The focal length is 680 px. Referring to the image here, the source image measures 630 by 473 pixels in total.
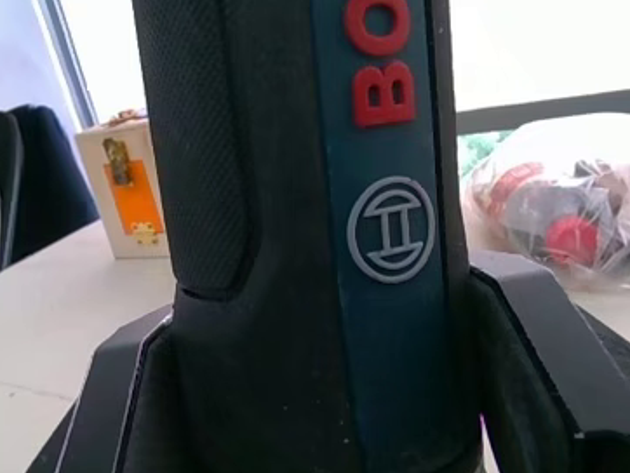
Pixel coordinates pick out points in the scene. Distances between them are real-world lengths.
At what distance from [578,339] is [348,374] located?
2.3 cm

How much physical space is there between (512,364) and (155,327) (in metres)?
0.042

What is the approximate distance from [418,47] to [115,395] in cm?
4.8

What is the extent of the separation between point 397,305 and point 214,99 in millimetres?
28

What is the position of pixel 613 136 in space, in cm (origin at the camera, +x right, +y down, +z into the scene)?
(23.6, -7.9, 56.5)

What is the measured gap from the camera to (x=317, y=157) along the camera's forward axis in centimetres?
6.7

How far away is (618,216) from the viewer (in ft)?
1.476

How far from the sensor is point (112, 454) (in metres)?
0.063

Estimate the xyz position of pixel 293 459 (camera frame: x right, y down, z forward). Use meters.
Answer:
(-0.002, 0.025, 0.074)

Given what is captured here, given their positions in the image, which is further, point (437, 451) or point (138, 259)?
point (138, 259)

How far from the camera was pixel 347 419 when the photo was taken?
7.2cm

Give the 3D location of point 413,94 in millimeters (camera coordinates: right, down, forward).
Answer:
(10, -14, 71)

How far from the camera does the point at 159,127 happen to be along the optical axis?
0.075m

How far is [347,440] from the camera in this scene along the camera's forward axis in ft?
0.239

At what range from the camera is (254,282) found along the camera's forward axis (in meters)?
0.071

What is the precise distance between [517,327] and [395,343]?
0.042 feet

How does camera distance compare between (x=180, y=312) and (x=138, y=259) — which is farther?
(x=138, y=259)

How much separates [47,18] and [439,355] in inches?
41.80

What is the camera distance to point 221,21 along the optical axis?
0.066 m

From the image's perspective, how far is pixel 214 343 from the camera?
74 millimetres

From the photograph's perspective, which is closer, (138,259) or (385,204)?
(385,204)
